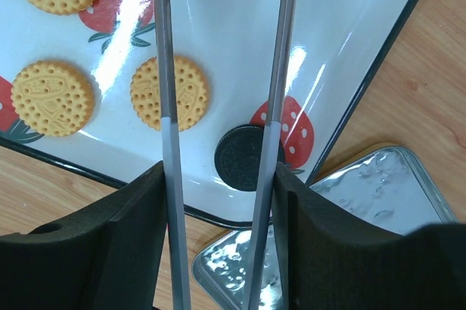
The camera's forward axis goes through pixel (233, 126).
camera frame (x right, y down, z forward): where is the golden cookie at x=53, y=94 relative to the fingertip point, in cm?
(-10.4, -3.9, 4.8)
